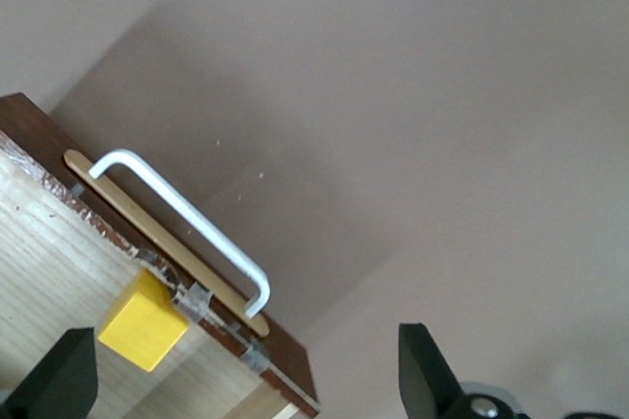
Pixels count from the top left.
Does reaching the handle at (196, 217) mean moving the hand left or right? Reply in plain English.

Left, that's it.

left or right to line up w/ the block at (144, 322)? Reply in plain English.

Left.

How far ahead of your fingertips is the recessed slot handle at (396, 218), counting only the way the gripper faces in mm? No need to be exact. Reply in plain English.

I can't answer that: there isn't a recessed slot handle in the photo.

